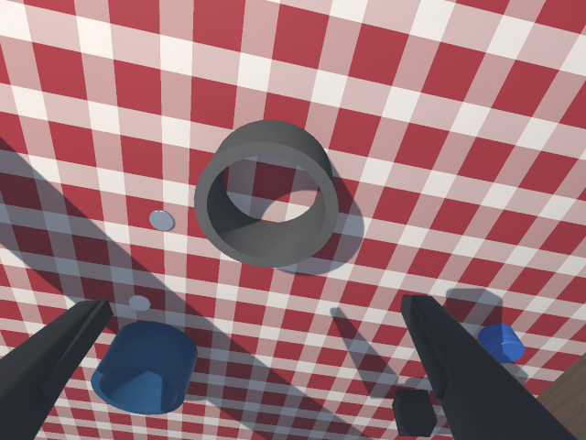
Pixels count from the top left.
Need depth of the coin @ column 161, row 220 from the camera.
266 mm.
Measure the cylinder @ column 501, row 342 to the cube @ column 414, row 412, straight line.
133 mm.
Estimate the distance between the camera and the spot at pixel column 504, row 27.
190 mm.
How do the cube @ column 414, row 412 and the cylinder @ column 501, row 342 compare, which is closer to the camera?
The cylinder.
